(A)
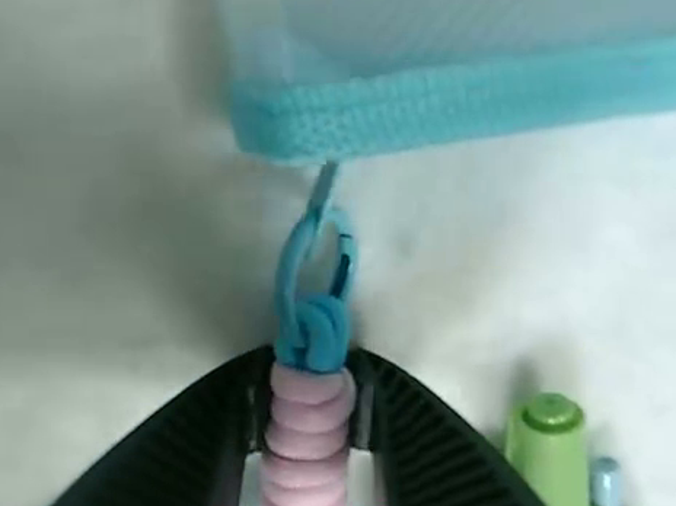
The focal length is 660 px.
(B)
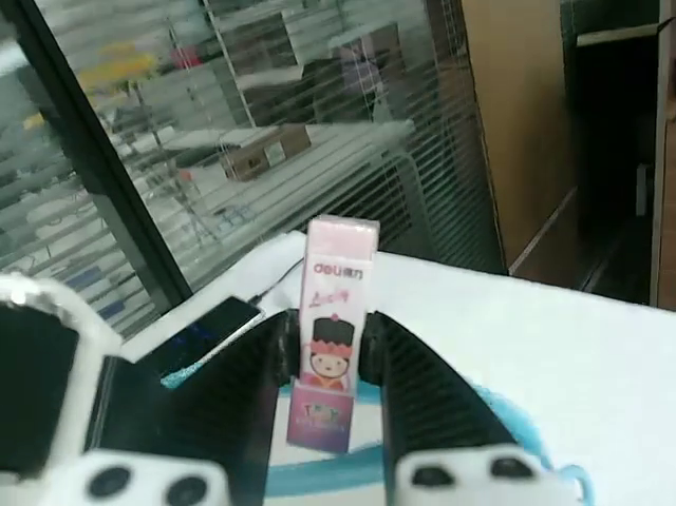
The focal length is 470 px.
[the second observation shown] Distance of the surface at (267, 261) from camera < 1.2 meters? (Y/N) Y
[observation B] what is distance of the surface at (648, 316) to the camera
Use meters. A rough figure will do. 0.39 meters
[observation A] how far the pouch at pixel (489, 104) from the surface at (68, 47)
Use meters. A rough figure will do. 0.07 meters
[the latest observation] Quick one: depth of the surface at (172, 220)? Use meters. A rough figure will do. 0.67 meters
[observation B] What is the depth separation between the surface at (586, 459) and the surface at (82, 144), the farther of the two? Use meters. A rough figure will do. 0.27 meters
